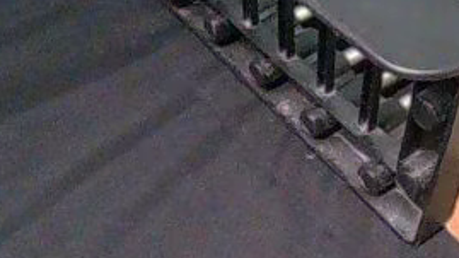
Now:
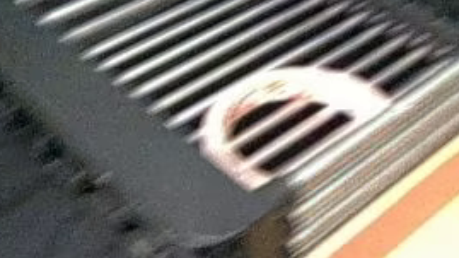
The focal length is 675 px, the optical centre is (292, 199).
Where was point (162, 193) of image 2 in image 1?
[363, 12]
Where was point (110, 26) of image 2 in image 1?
out of view
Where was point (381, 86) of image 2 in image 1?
out of view
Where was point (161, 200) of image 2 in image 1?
[361, 20]
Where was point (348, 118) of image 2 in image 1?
out of view
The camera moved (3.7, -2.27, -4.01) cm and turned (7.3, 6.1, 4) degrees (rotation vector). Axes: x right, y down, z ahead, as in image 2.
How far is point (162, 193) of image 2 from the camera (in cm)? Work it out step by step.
In image 1: (363, 12)
Lens distortion: small
Without the rotation = (363, 12) rotated by (-7.3, -6.1, -4) degrees = (280, 101)
Disparity in x = 280 - 162 = 118 px
Pixels from centre = 280 - 292 = -12 px
Depth = (focal length * move right - pixels from centre * move ahead) / disparity = (675 * 3.7 - (-12) * (-4.01)) / 118 = (2497.5 - 48.12) / 118 = 2449.38 / 118 = 20.8 cm
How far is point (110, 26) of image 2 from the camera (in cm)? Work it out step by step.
In image 1: out of view, so can't triangulate
Depth ≈ 37.9 cm
